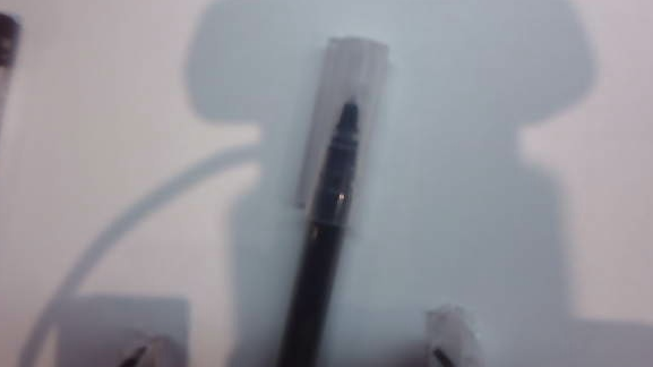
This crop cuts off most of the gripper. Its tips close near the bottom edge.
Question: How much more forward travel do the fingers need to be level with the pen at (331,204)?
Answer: 2.3 centimetres

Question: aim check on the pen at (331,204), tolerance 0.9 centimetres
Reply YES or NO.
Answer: NO

